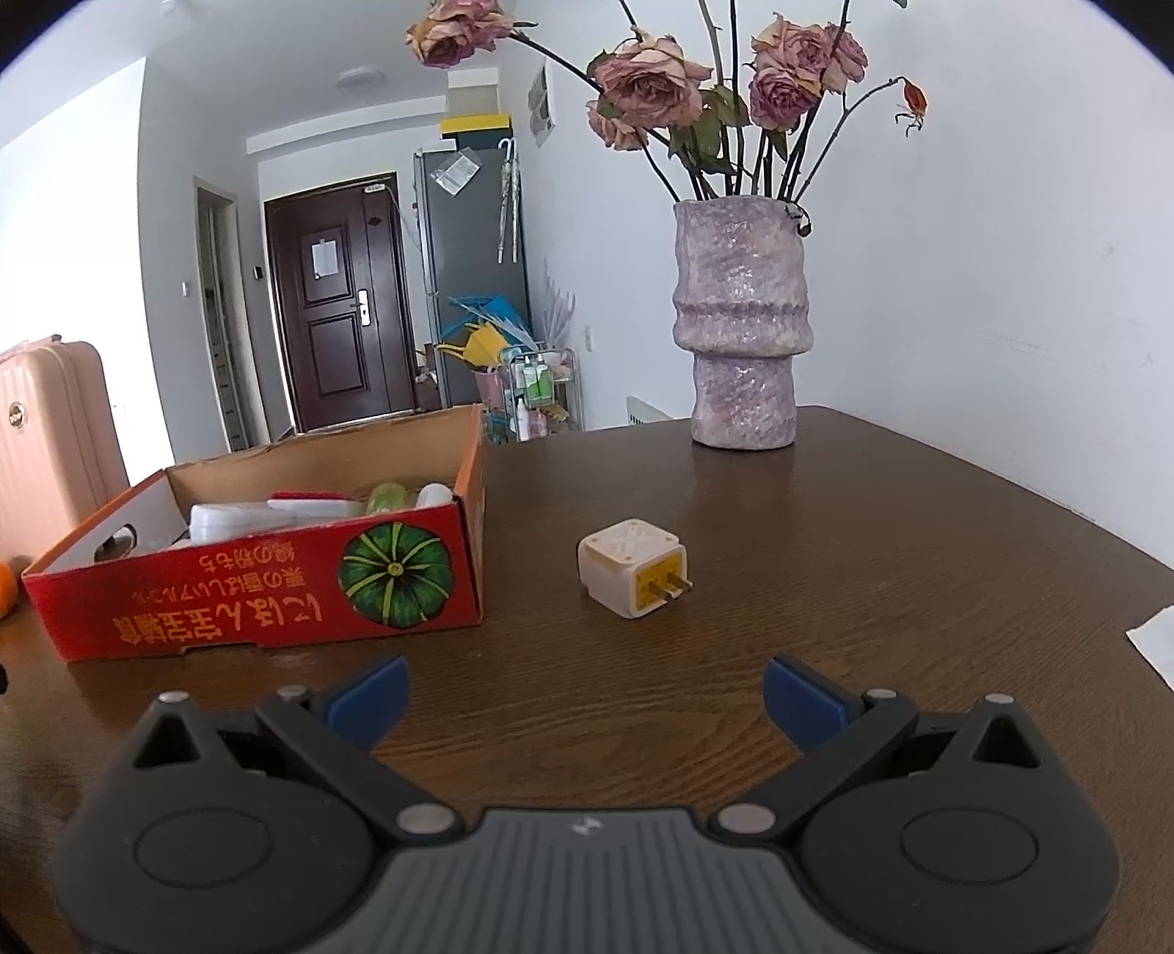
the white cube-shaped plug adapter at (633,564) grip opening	55 millimeters
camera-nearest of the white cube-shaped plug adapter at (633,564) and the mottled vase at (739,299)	The white cube-shaped plug adapter
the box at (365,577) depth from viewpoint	250 millimeters
